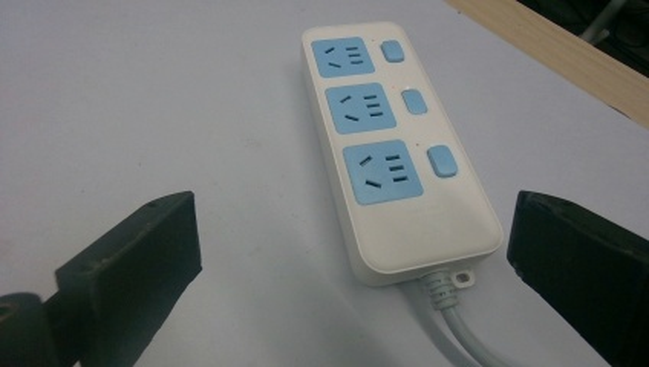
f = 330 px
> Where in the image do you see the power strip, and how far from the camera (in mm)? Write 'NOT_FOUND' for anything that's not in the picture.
(383, 153), 171 millimetres
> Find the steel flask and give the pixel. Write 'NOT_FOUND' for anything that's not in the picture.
NOT_FOUND
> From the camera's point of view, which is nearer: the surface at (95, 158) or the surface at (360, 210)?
the surface at (360, 210)
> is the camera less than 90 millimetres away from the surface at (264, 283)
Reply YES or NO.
NO
